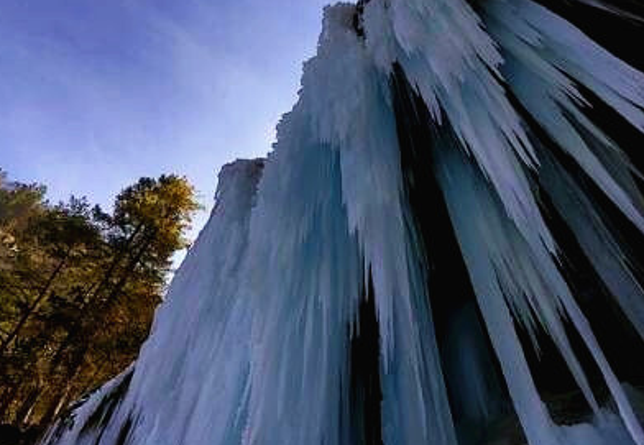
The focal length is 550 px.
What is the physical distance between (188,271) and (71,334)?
504 inches

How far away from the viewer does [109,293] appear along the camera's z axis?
1753 centimetres

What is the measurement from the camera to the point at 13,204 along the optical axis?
246ft

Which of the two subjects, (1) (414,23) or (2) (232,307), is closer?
(1) (414,23)

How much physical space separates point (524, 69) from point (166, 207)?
1722 cm

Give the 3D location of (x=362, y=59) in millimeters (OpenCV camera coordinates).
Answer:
(178, -715, 2380)

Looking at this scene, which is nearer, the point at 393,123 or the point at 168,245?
the point at 393,123

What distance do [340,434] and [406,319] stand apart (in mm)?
662

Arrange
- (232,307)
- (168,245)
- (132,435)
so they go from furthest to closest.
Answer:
1. (168,245)
2. (132,435)
3. (232,307)

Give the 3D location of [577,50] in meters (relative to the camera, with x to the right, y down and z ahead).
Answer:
(0.88, -0.59, 1.82)

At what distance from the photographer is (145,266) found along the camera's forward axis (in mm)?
17962

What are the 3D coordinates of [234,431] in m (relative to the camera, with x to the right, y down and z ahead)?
(-0.35, 0.85, 2.34)

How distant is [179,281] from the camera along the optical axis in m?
4.01

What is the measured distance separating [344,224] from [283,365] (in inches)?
25.0

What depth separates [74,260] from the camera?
703 inches

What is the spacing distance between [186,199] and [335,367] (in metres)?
16.7

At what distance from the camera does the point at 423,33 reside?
2105mm

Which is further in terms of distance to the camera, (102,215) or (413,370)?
(102,215)

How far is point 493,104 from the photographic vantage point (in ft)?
6.48

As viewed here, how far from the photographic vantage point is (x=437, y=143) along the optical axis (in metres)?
2.38

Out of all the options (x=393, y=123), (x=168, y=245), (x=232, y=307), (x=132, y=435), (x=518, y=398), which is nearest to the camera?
(x=518, y=398)

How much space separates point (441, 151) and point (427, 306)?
0.67m

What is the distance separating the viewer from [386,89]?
2367 millimetres
